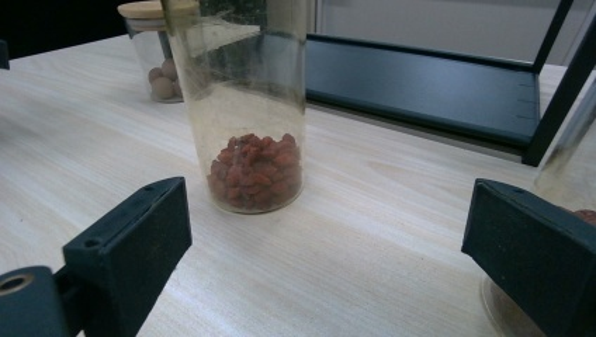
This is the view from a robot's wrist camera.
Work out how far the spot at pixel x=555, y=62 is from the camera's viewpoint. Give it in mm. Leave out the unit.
1287

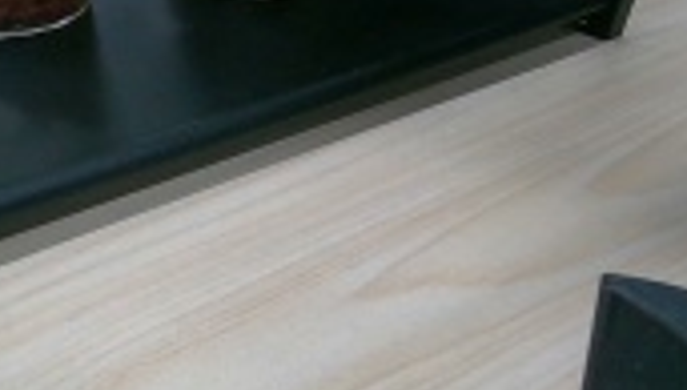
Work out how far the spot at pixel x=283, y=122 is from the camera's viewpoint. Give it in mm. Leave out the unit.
248

